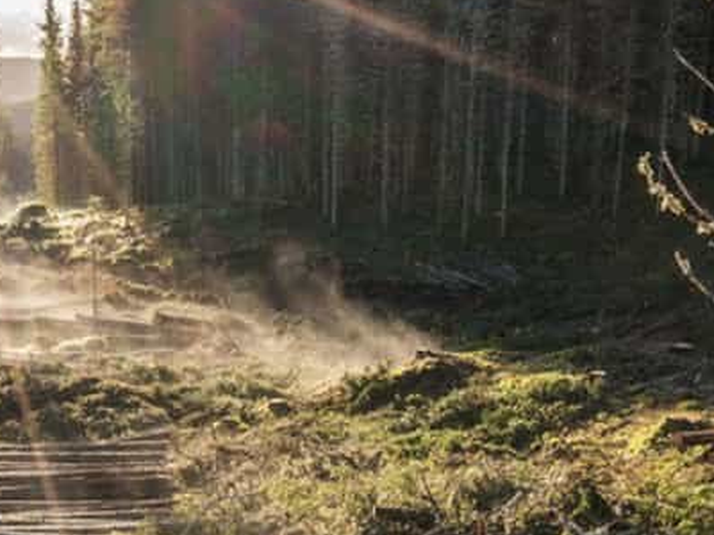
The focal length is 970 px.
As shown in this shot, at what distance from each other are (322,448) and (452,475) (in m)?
4.11

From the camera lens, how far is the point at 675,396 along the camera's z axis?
69.8 ft

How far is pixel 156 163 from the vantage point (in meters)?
59.9

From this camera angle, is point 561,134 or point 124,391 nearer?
point 124,391

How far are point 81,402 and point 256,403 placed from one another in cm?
391

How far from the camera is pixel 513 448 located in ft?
60.9

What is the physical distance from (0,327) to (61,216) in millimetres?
22636

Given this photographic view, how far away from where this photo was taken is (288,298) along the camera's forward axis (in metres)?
38.2

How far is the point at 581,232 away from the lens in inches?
1625

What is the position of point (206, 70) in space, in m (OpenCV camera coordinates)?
(-8.63, -11.20, 56.00)

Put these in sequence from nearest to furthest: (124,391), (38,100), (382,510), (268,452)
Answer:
(382,510)
(268,452)
(124,391)
(38,100)

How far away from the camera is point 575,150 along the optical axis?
49872 mm

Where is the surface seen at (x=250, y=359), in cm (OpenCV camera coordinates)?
(-329, 273, 2971)

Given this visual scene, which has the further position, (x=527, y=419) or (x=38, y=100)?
(x=38, y=100)

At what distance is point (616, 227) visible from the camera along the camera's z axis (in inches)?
1608

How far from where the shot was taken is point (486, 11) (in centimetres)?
4363

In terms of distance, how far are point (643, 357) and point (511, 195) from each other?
23623 millimetres

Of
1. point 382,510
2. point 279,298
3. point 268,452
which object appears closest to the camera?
point 382,510

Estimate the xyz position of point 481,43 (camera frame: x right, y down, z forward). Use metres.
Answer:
(4.18, -9.02, 43.57)

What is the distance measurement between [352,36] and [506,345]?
22385mm

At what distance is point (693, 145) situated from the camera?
47358 mm

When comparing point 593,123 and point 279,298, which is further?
point 593,123

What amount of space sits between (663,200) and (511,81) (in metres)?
35.2
